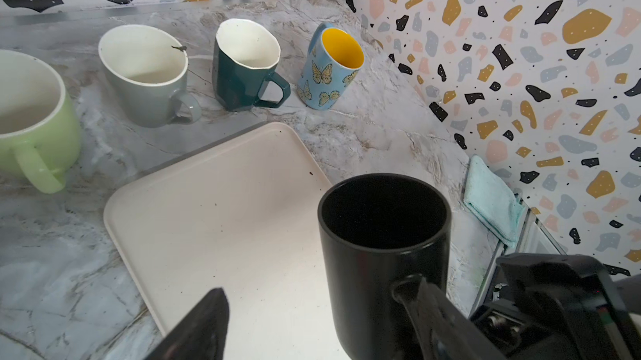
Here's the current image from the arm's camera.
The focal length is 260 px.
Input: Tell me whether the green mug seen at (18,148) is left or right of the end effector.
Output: Left, I think.
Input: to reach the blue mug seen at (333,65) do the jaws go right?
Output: Yes.
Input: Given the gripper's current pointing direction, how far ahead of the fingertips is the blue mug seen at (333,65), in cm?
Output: Looks like 36.5 cm.
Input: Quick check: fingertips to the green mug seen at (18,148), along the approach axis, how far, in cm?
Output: That'd be 12.6 cm.
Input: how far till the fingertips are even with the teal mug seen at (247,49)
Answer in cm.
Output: 34.7 cm ahead.
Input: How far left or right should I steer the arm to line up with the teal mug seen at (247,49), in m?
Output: Roughly 0.114 m to the left for the teal mug seen at (247,49).
